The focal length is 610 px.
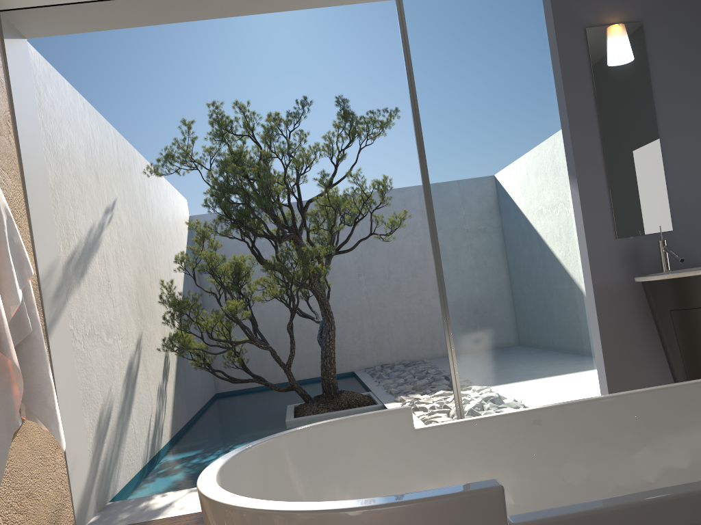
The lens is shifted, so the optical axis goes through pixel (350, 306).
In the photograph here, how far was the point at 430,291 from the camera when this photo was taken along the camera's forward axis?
959cm

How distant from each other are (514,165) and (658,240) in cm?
97

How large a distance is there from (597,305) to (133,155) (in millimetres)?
4785

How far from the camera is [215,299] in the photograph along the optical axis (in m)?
9.30

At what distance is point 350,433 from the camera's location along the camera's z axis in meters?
1.89

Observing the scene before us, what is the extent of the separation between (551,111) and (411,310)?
19.7 ft

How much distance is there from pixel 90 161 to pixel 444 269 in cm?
296

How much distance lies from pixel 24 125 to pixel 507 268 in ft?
9.79

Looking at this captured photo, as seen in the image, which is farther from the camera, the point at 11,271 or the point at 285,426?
the point at 285,426

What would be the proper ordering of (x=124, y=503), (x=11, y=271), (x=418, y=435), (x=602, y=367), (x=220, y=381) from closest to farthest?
(x=418, y=435)
(x=11, y=271)
(x=602, y=367)
(x=124, y=503)
(x=220, y=381)

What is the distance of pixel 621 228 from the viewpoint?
3610 mm

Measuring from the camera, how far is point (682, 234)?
144 inches

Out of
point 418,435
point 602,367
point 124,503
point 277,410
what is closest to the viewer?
point 418,435

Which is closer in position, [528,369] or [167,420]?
[528,369]

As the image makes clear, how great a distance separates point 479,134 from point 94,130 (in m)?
3.18

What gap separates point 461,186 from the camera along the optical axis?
12.0ft

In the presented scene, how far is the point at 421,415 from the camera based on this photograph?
209 inches

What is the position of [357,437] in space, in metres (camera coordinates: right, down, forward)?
(0.02, 0.41, 1.90)

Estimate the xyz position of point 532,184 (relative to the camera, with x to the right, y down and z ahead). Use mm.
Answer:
(1109, -747, 3696)

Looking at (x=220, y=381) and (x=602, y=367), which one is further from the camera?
(x=220, y=381)

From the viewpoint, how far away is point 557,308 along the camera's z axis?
3703 mm

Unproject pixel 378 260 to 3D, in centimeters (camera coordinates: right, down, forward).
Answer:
(44, -73, 952)

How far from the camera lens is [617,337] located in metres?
3.61
